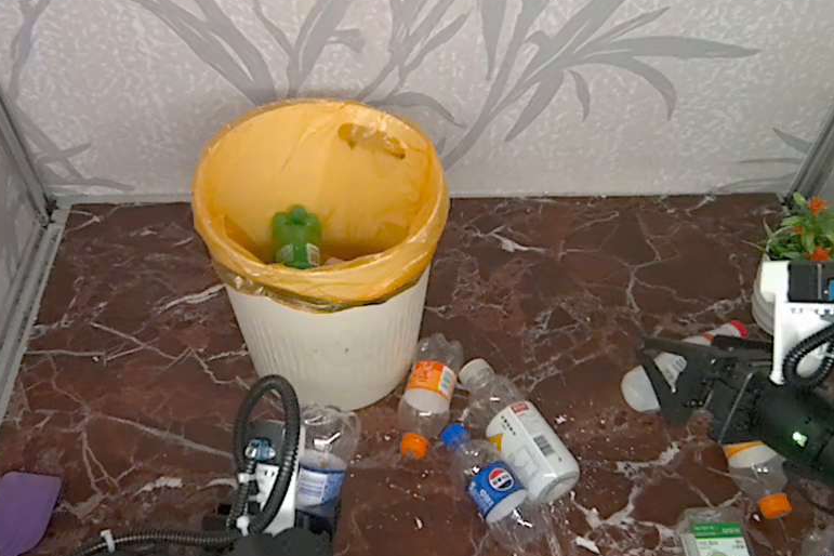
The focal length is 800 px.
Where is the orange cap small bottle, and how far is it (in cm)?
(423, 408), 98.4 cm
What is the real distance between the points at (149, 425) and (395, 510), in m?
0.323
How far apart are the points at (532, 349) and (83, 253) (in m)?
0.661
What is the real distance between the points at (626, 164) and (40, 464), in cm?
92.5
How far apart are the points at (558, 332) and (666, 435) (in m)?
0.191
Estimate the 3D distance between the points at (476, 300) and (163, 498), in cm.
48.1
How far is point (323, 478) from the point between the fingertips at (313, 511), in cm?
6.3
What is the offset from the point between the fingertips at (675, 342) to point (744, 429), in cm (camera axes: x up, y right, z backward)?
-5.8, 2.2, 8.3
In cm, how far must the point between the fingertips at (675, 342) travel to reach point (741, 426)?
10.5
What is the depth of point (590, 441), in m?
0.973
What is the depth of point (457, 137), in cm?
119.4
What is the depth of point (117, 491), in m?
0.935
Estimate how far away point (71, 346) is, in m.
1.063
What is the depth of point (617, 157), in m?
1.222
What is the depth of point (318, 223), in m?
1.029
